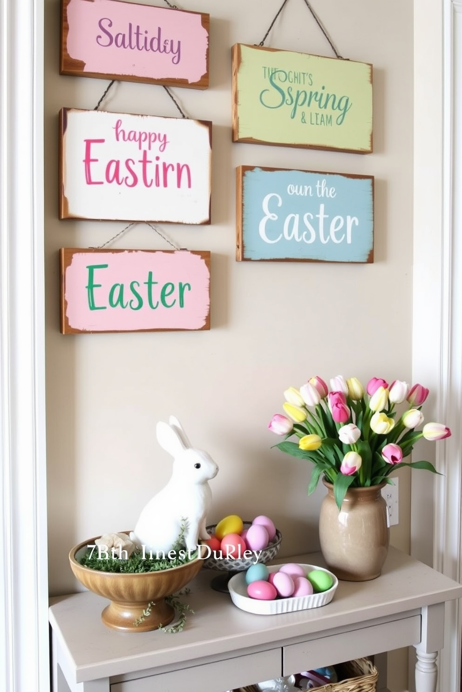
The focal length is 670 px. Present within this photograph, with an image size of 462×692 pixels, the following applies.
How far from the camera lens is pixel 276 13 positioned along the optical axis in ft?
5.07

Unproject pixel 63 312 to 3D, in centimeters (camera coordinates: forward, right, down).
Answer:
(134, -34, -7)

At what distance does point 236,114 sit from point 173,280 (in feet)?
1.32

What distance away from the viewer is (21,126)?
4.20ft

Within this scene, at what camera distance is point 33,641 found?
135cm

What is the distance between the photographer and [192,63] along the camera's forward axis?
1435 millimetres

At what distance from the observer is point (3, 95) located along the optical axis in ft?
4.17

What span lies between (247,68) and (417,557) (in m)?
1.30

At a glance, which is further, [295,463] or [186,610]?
[295,463]

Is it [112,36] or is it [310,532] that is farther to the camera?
[310,532]

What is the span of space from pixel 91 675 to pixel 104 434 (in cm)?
47

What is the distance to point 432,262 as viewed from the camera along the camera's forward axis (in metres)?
1.70

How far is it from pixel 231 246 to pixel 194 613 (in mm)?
779

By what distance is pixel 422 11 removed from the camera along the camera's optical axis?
169cm

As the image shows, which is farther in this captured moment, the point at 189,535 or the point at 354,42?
the point at 354,42

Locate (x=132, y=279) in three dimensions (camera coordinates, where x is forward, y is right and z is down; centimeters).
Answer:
(140, -21, -14)

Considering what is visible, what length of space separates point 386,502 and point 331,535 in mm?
299

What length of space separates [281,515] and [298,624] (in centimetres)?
38

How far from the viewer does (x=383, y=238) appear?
5.57 feet

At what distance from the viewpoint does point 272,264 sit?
156 cm

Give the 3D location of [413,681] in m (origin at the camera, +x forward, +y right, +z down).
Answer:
(1.78, 0.48, 0.89)
